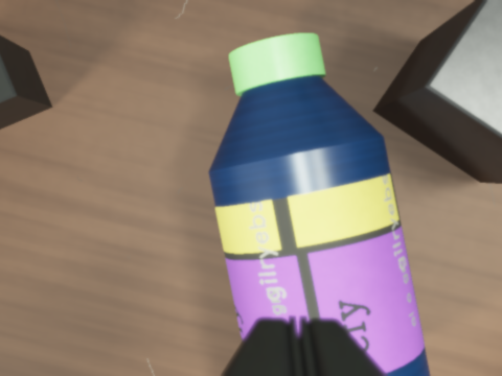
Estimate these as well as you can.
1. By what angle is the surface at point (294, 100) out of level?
35°
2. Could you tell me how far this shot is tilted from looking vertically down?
2°
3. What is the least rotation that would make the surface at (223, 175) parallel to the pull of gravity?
34°
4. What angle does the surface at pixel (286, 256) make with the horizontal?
19°
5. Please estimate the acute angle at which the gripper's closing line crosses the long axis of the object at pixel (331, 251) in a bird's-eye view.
78°
